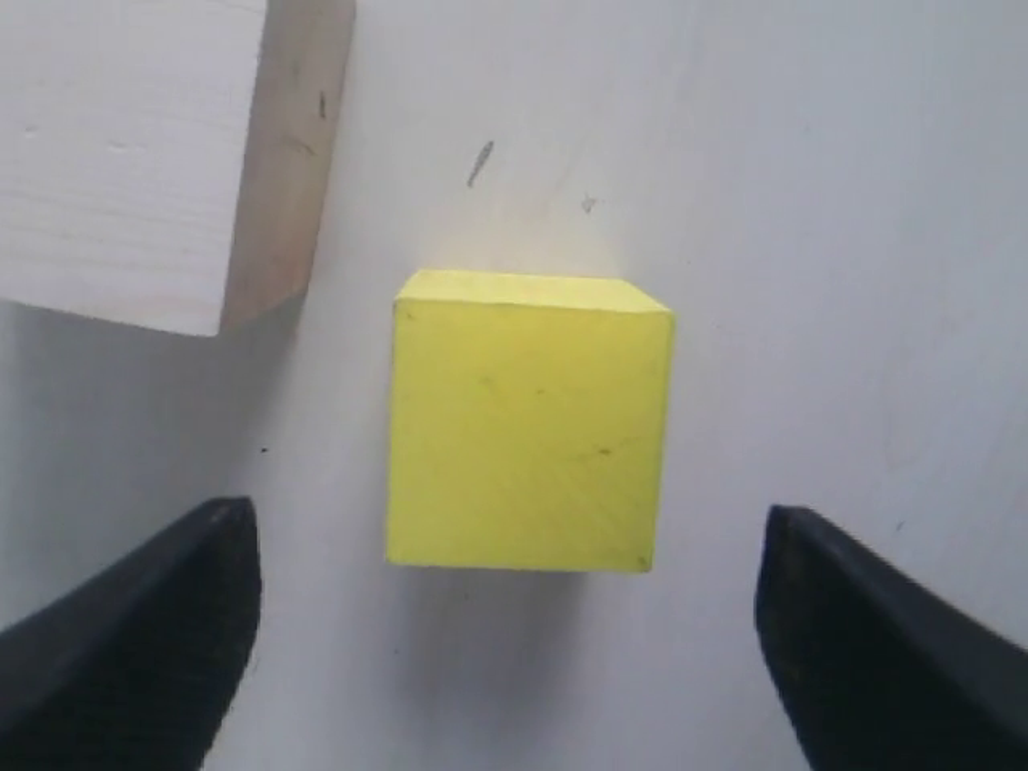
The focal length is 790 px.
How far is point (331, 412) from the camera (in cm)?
23.0
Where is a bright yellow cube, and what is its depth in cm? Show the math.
Location: (530, 378)
Edge pixels: (392, 416), (664, 427)
Apparent size = √((664 − 392)² + (427 − 416)²) = 272 px
Actual size ≈ 5.8 cm
Depth = focal length × actual size / apparent size = 790 × 5.8 / 272 = 16.8 cm
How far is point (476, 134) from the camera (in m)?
0.22
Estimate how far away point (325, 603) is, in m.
0.24
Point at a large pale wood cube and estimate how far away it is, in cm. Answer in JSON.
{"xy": [169, 124], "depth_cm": 13.8}
